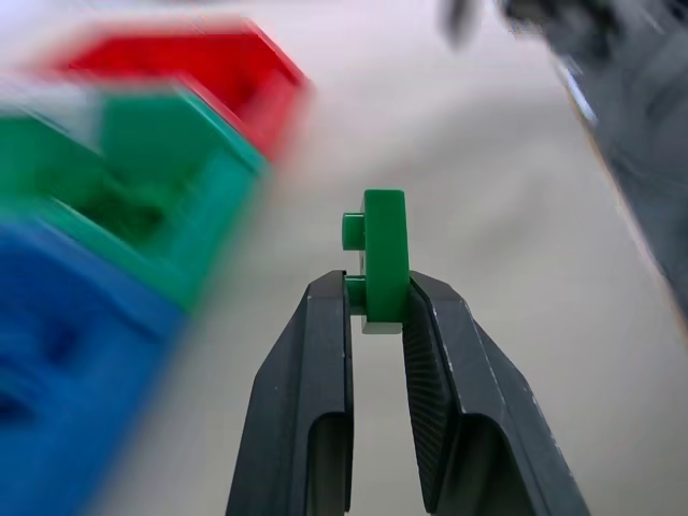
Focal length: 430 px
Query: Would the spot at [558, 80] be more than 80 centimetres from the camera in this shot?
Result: no
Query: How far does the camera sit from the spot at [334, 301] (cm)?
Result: 7.8 centimetres
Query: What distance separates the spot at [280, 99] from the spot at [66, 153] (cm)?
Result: 15.0 centimetres
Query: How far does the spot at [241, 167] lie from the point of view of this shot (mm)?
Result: 254 millimetres
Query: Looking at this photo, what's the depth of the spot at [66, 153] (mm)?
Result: 277 millimetres
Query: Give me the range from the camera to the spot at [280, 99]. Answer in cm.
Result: 31.7 centimetres
